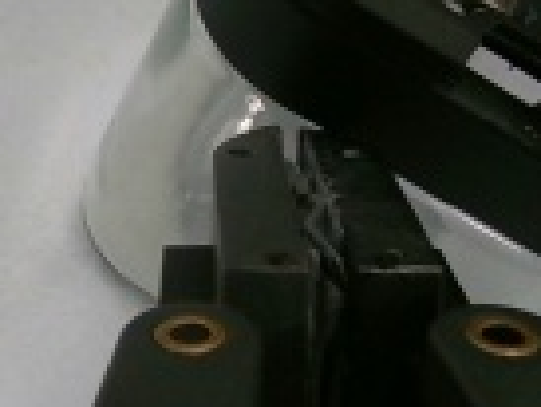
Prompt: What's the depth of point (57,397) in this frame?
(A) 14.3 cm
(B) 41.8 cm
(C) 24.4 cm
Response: (A)

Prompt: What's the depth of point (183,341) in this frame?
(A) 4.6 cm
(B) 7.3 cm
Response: (B)

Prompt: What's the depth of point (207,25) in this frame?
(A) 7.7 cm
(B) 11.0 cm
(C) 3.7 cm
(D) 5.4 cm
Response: (B)

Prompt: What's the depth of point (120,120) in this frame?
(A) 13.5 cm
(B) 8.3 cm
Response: (A)

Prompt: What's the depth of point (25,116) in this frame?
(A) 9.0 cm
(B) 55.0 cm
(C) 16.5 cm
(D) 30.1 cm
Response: (C)

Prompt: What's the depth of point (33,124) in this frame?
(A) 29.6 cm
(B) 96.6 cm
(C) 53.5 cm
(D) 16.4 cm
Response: (D)

